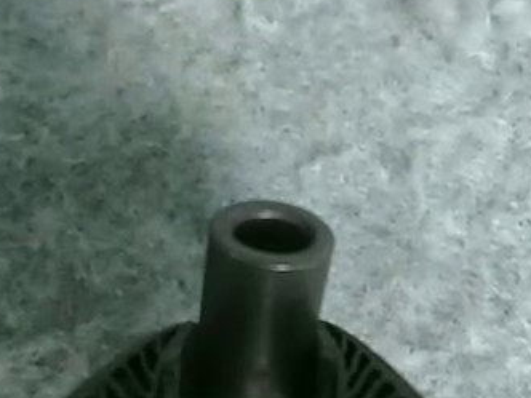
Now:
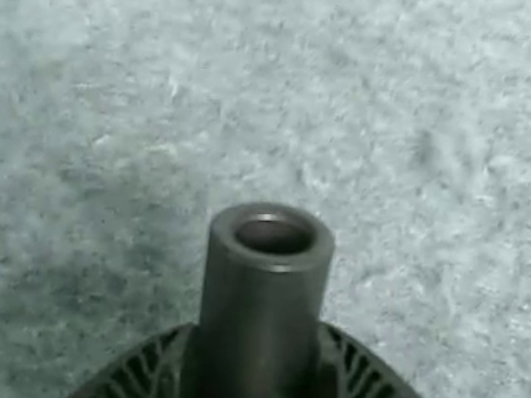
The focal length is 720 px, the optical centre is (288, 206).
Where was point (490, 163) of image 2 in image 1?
[494, 9]
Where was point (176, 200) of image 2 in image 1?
[66, 36]
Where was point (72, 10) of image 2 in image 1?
out of view
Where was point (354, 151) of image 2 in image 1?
out of view
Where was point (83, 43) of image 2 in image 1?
out of view
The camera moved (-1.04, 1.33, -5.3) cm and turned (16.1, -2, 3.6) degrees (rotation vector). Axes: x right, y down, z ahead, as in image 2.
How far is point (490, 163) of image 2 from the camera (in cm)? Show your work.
In image 1: (494, 9)
Lens distortion: small
Without the rotation = (494, 9) rotated by (-16.1, 2, -3.6) degrees = (507, 202)
Shift in y = 202 - 163 = 39 px
Pixels from centre = 202 - 206 = -4 px
Depth = (focal length × move down - pixels from centre × move ahead) / shift = (720 × 1.33 - (-4) × (-5.3)) / 39 = (957.6 - 21.2) / 39 = 936.4 / 39 = 24.0 cm
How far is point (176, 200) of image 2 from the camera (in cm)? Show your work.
In image 1: (66, 36)
Lens distortion: small
Without the rotation = (66, 36) rotated by (-16.1, 2, -3.6) degrees = (94, 255)
Shift in x = 94 - 176 = -82 px
Pixels from centre = 94 - 288 = -194 px
Depth = (focal length × move right - pixels from centre × move ahead) / shift = (720 × (-1.04) - (-194) × (-5.3)) / (-82) = (-748.8 - 1028.2) / (-82) = -1777 / (-82) = 21.7 cm
